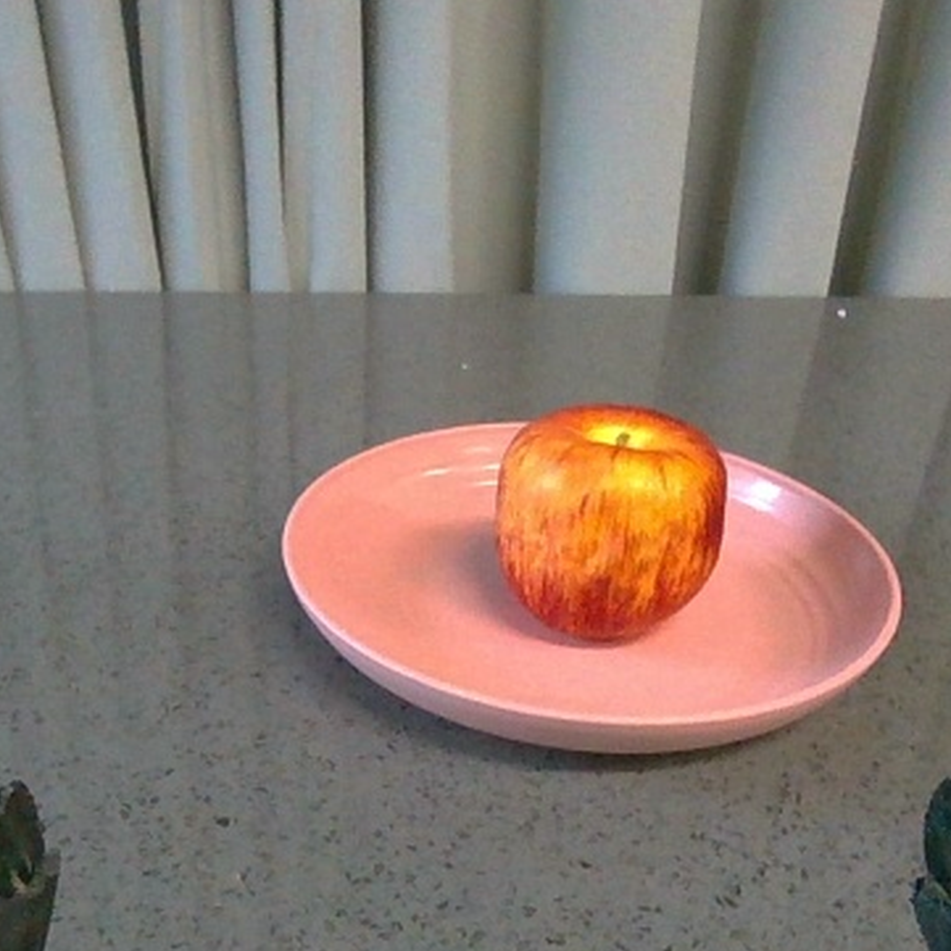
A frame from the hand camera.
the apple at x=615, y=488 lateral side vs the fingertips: Right.
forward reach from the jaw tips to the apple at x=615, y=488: 18.8 cm.
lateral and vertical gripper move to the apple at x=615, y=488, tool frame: 5.9 cm right, 5.6 cm down.
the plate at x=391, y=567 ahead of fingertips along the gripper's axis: 24.1 cm.
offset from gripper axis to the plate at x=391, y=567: 0.1 cm left, 11.1 cm down.
